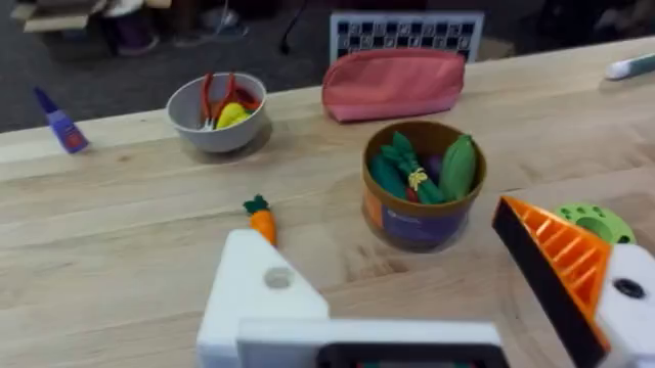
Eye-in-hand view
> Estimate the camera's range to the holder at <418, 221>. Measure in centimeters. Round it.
The holder at <418, 221> sits about 40 centimeters away.
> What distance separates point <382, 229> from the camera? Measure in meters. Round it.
The depth is 0.46 meters.
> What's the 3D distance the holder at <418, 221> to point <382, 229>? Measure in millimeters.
74 millimeters
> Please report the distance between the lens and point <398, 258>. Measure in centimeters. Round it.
45 centimeters or so.
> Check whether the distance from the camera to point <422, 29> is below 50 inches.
No.
